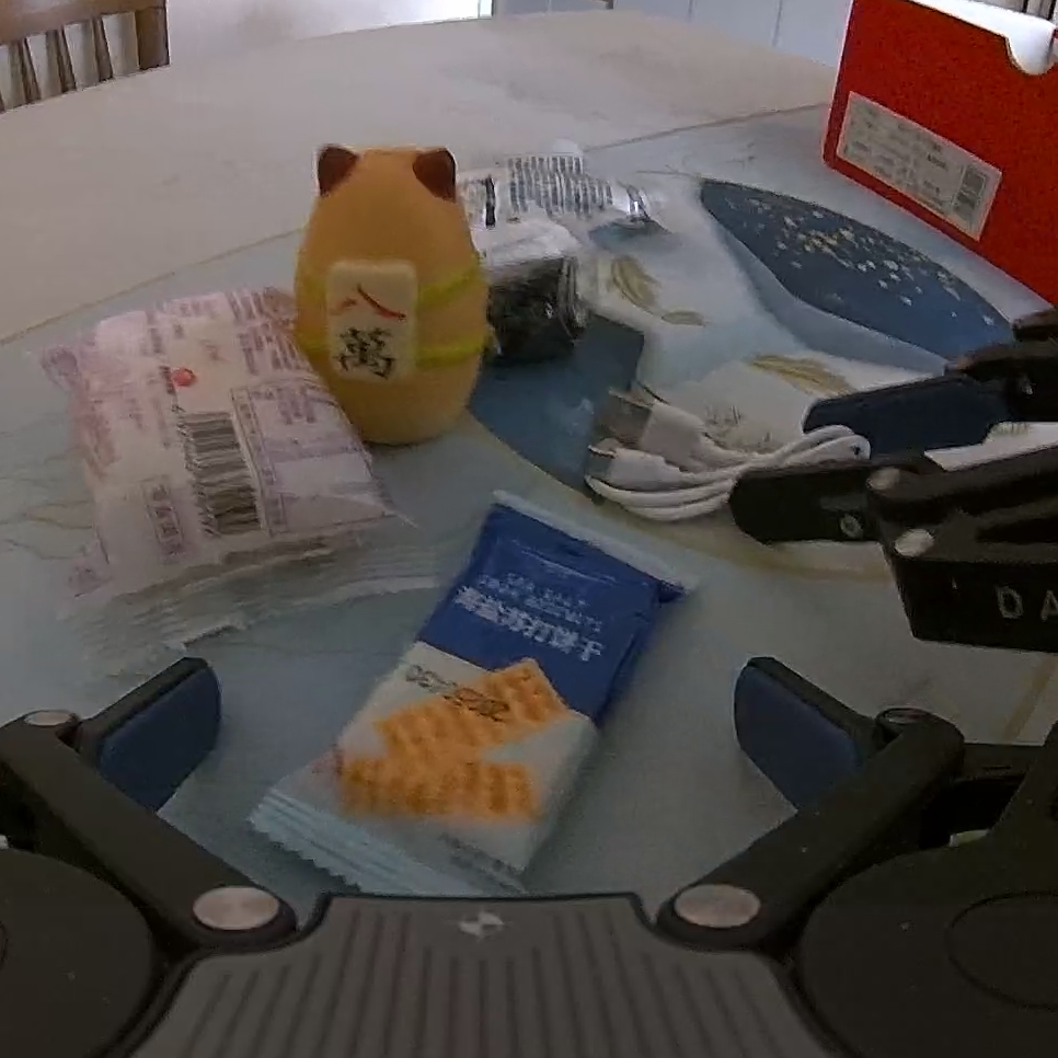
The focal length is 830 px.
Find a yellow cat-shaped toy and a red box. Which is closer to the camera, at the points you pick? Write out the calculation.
Yellow cat-shaped toy: pixel (391, 286), depth ≈ 17.5 cm
Red box: pixel (1036, 148), depth ≈ 28.7 cm
Compare the depths: 17.5 < 28.7
Answer: yellow cat-shaped toy
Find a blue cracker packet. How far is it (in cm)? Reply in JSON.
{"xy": [446, 781], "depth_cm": 13.0}
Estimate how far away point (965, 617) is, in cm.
11.8
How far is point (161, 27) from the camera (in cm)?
93.5
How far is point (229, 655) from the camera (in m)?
0.163
